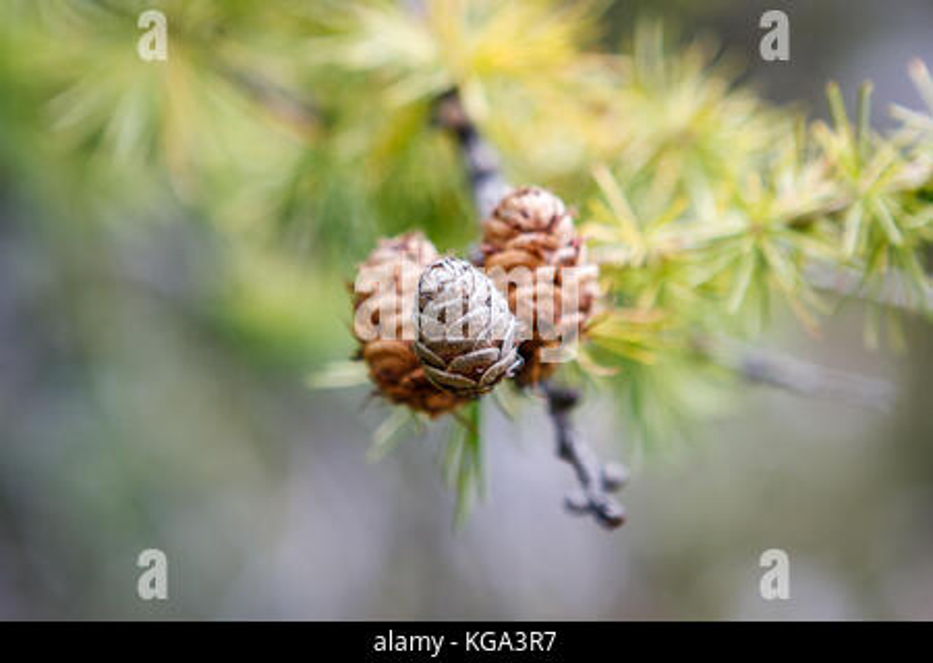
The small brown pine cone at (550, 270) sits 20.8 centimeters from the camera.
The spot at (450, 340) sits 18.4 centimeters from the camera.
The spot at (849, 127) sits 23.5 centimeters from the camera.
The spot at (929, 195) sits 22.7 centimeters from the camera.
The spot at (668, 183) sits 28.0 centimeters from the camera.
